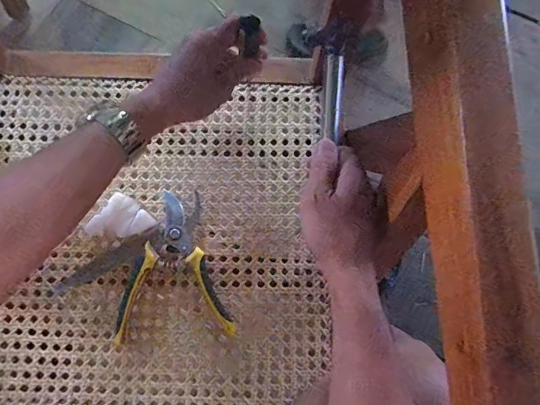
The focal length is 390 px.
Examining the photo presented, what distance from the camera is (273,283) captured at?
0.477 meters

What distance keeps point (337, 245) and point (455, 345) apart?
0.419 ft

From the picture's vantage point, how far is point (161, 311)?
0.462 m

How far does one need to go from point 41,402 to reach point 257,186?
0.358m

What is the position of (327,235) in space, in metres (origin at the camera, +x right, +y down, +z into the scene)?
(0.051, 0.029, 0.353)

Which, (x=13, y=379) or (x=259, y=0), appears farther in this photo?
(x=259, y=0)

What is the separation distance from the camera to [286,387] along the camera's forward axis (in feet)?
1.481

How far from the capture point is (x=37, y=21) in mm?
1013

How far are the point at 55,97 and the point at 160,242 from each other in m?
0.247

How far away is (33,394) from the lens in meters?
0.435

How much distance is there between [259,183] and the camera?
50.2 centimetres

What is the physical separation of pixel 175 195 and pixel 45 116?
207 mm

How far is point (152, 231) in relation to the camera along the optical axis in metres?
0.482

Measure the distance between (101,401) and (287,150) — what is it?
1.237ft

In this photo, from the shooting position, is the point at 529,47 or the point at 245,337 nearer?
the point at 245,337

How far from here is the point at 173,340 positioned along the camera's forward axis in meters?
0.457

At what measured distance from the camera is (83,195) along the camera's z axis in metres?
0.335

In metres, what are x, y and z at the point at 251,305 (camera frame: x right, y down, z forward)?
(-0.023, 0.125, 0.470)

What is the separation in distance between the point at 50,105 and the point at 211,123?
0.713 ft

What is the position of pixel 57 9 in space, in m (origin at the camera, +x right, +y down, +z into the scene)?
(-0.573, -0.520, 1.015)
